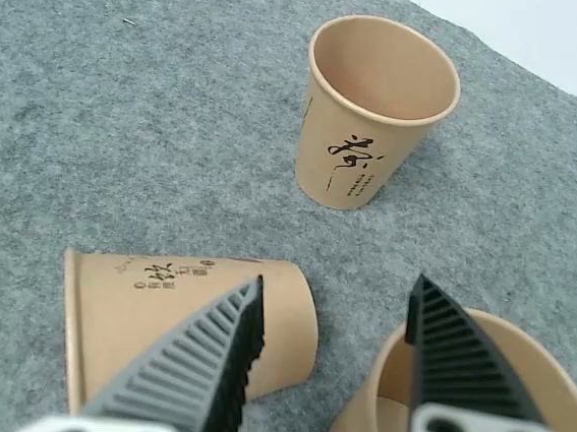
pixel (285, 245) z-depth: 224 millimeters
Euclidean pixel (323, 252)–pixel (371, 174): 46 millimeters
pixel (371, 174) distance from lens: 214 millimeters
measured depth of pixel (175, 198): 219 millimeters
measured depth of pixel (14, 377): 171 millimeters
